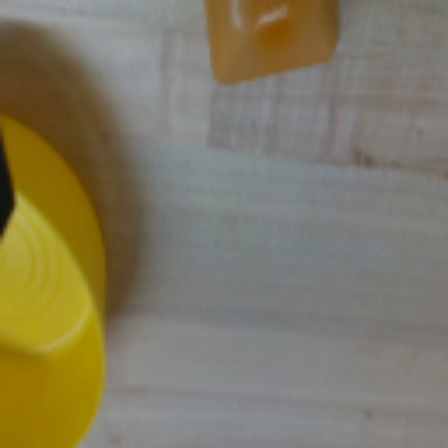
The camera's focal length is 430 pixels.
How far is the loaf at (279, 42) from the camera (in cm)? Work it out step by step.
Actual size ~ 4.2 cm
Edge pixels: (211, 42), (334, 42)
Size in the image = 334 - 211 = 123 px
Depth = focal length * actual size / size in the image = 430 * 4.2 / 123 = 14.7 cm
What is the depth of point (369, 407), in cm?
23.6
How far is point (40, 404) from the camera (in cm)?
21.1
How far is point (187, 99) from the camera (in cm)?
17.3
